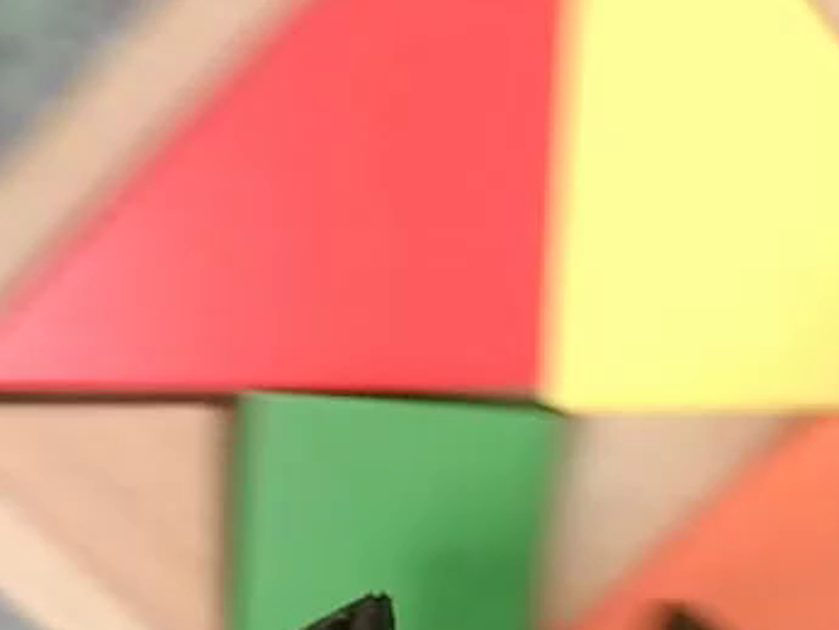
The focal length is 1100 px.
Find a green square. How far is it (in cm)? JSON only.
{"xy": [414, 499], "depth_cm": 14.0}
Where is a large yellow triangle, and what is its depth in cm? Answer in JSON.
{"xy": [767, 244], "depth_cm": 13.5}
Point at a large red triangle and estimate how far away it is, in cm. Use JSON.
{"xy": [334, 229], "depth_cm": 13.4}
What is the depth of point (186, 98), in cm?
13.1
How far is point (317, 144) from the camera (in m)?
0.132
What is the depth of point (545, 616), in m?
0.150
